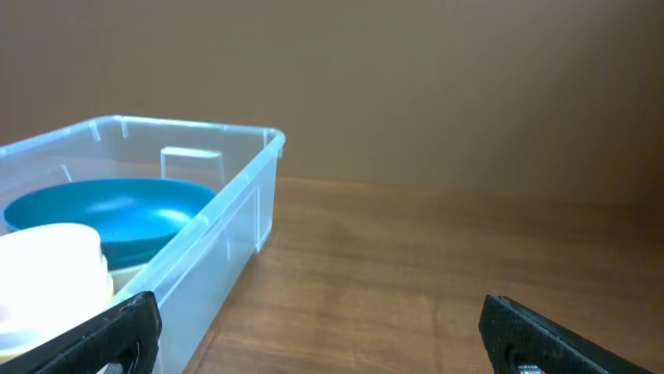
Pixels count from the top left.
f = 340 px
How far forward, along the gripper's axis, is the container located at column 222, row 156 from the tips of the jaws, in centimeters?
36.5 cm

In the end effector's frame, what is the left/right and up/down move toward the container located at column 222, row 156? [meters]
0.149 m left, 0.084 m down

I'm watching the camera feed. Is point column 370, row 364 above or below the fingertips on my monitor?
below

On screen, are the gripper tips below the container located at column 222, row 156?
yes

